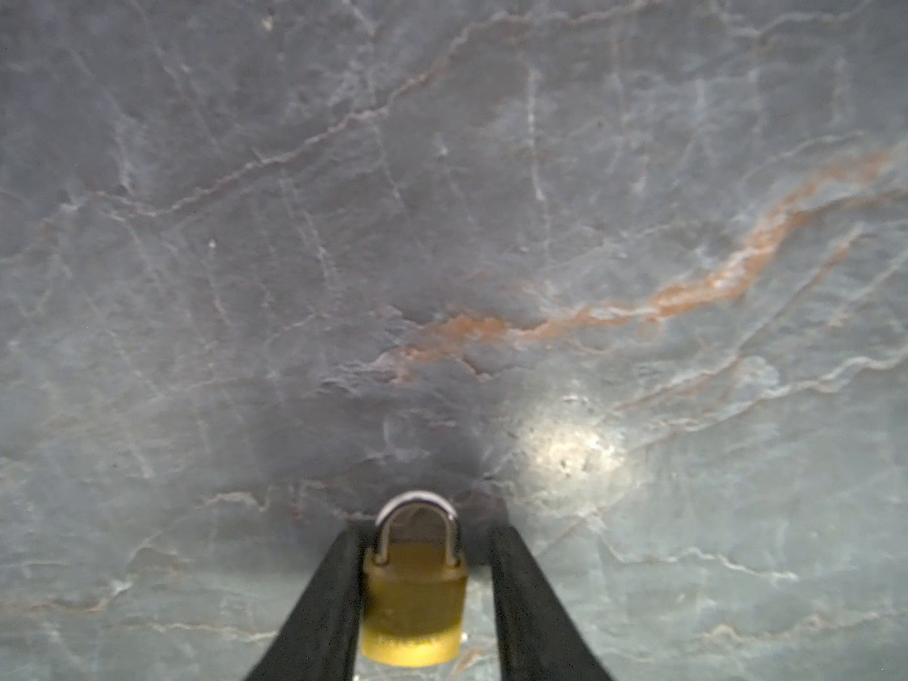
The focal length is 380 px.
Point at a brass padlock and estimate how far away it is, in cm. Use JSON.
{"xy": [415, 573], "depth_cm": 8.6}
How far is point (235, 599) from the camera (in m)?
0.102
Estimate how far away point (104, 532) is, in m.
0.097
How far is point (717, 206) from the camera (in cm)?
7.7
